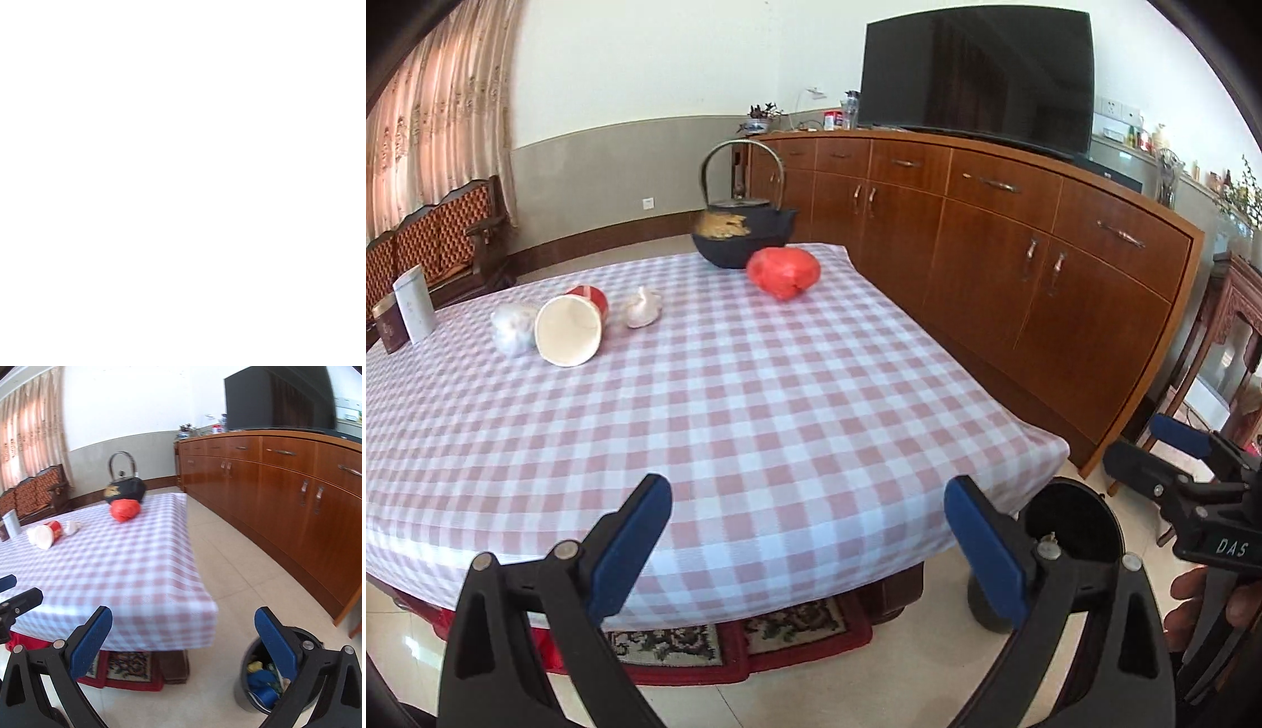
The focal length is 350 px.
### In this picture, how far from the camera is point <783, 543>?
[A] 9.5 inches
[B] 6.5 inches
B

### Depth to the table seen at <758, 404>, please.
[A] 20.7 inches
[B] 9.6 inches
B

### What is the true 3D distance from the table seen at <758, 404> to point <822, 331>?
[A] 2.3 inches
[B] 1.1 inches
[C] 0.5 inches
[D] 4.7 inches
D

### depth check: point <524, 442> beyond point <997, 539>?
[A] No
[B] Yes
B

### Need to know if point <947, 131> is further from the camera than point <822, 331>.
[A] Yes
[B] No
A

